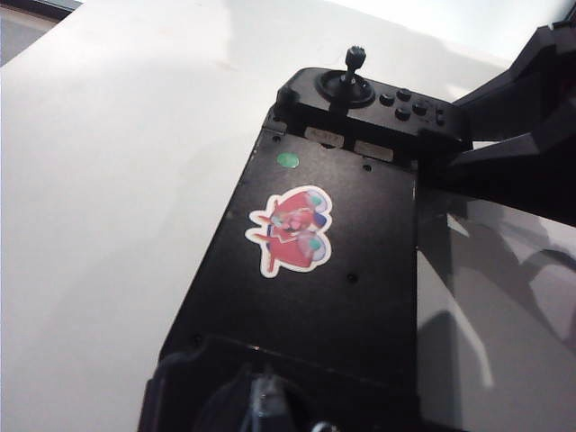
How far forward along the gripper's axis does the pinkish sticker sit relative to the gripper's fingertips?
0.077 meters
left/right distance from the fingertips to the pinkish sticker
right by 0.008 meters
